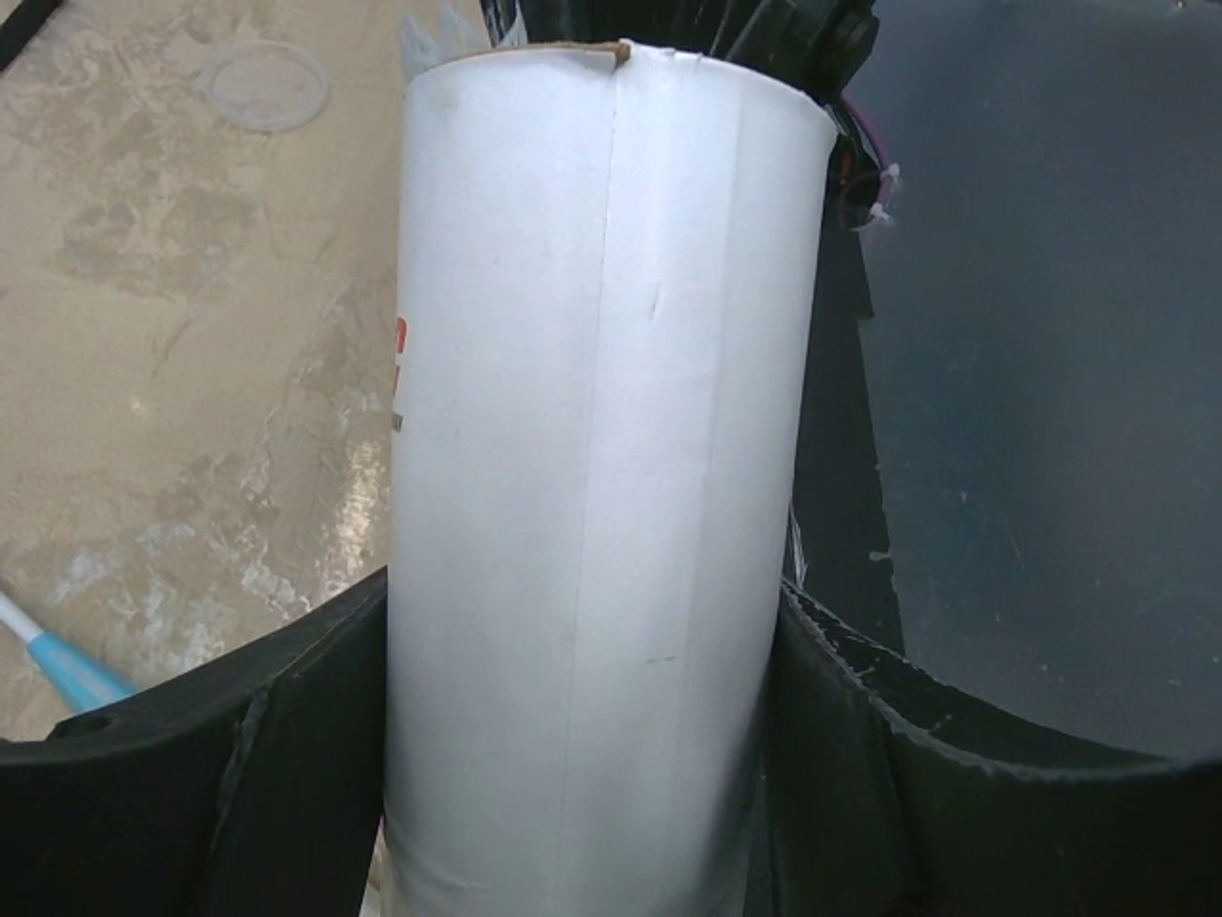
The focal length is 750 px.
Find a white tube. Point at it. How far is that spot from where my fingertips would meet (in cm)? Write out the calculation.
Where the fingertips would meet: at (581, 587), depth ≈ 14.8 cm
White tube: at (608, 253), depth ≈ 8.6 cm
Forward = object depth - fingertip depth = 8.6 - 14.8 = -6.2 cm
Right of the fingertips ≈ 0.6 cm
Down from the fingertips ≈ -4.9 cm
Total distance = √(forward² + right² + down²) = √((-6.2)² + 0.6² + (-4.9)²) = 7.9 cm
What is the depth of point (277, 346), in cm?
35.8
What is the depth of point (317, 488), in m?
0.332
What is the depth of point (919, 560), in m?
0.366
